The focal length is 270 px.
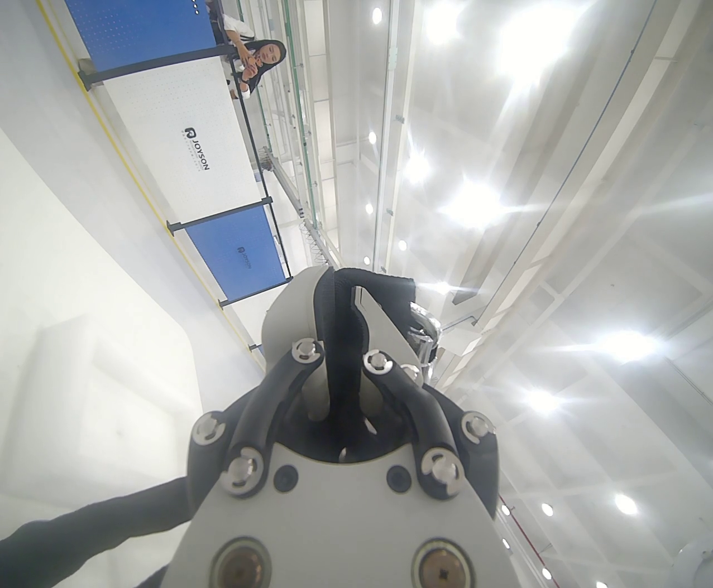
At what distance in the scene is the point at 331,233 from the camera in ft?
28.454

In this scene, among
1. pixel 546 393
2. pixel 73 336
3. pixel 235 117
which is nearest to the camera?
pixel 73 336

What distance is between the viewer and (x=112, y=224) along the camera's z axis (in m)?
1.738

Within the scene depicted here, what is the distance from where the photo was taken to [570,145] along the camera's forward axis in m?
3.140

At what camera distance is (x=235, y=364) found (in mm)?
3772

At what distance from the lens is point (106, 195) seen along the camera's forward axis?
5.750ft

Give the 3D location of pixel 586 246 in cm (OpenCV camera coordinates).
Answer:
(312.2, -64.6, 357.9)

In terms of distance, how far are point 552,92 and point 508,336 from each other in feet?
13.475

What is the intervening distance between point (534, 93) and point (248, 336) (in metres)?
5.407

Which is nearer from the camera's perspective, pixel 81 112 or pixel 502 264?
pixel 81 112

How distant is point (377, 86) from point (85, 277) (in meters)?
6.293

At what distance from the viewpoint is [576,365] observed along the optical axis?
4.258 metres

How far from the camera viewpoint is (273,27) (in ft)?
21.427

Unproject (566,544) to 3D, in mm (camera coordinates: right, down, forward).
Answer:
(4869, 5770, 5634)

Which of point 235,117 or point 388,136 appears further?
point 388,136

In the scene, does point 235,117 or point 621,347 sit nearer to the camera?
point 235,117

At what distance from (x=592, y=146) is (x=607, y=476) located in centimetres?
527.0

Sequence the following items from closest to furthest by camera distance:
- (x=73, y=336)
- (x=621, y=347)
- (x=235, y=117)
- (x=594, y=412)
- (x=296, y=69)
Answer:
(x=73, y=336)
(x=235, y=117)
(x=621, y=347)
(x=594, y=412)
(x=296, y=69)

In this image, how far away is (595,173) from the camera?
9.735 feet

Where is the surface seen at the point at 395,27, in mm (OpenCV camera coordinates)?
(555, -3799, 3602)

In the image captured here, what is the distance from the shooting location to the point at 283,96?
7.255 meters

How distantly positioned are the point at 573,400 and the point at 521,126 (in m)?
4.466

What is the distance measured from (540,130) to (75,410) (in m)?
4.669
